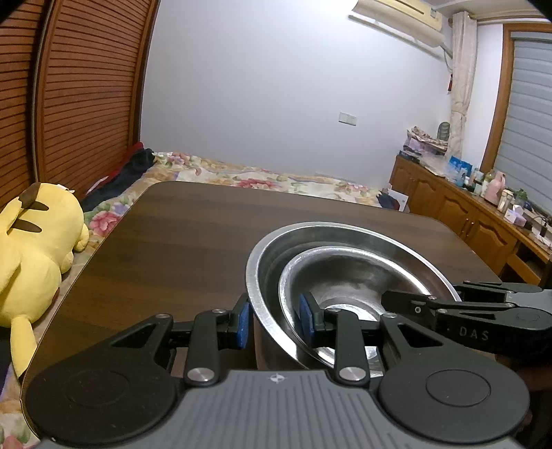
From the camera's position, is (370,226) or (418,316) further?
(370,226)

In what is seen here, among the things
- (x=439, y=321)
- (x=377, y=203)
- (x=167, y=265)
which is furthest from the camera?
(x=377, y=203)

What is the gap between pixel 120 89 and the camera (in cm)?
85.2

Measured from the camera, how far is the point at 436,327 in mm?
144

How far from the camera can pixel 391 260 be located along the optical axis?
0.231 m

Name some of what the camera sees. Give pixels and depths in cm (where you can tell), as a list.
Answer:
- wooden cabinet (483, 220): 121.2 cm
- smaller bowl (348, 290): 22.8 cm
- floral cover (262, 176): 144.8 cm
- yellow plush toy (30, 248)
- large bowl (265, 263): 18.6 cm
- dark wooden table (193, 241): 31.5 cm

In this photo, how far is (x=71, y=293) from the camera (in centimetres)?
19.3

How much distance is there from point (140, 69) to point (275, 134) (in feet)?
4.444

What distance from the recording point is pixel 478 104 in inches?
59.54

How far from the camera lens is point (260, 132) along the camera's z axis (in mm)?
2089

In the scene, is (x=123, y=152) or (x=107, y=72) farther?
(x=123, y=152)

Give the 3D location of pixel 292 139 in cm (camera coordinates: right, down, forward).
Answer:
(11.4, -88.2, 214.8)

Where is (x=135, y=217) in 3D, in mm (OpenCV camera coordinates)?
(-215, -34, 340)

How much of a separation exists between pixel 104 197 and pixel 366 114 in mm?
2168

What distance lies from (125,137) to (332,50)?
1.796m

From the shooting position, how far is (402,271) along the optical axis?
0.728 feet

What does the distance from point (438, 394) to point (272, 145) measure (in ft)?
7.508

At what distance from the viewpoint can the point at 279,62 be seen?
1.780m
